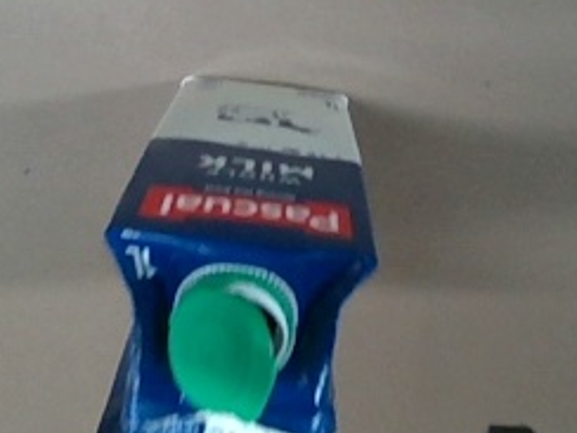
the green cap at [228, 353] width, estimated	3.0 centimeters
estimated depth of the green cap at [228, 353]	22.0 centimeters
